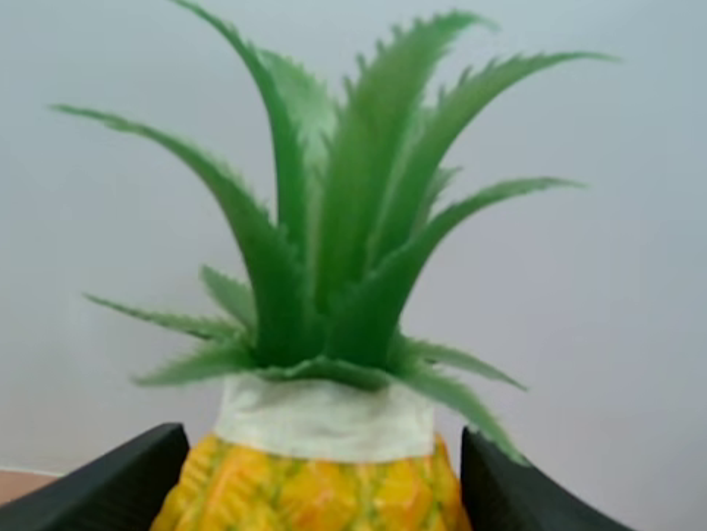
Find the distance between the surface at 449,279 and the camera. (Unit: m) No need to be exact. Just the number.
0.32

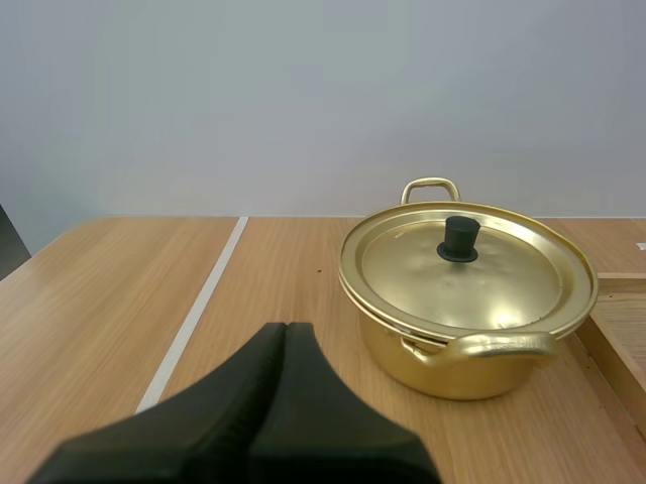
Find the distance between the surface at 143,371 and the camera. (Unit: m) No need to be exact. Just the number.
0.29

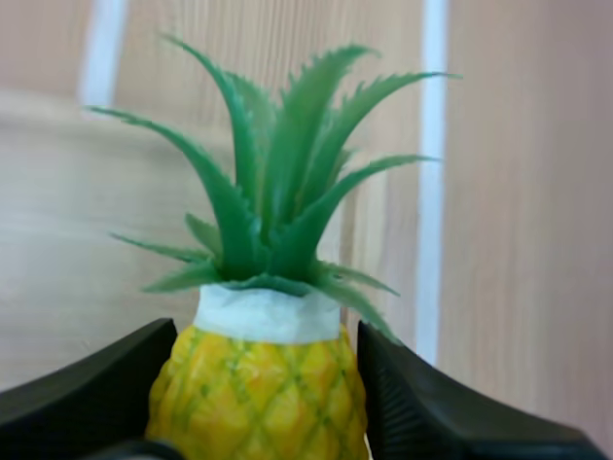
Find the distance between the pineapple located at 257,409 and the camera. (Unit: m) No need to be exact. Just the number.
0.08

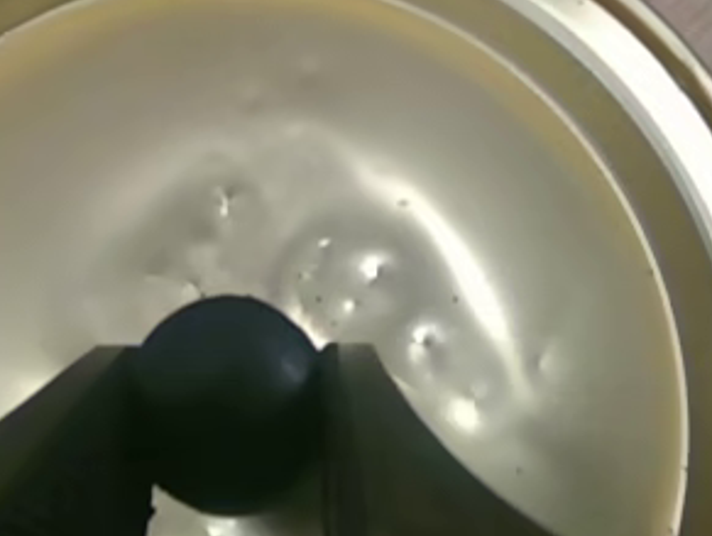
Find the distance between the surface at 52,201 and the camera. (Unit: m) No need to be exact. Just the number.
0.14

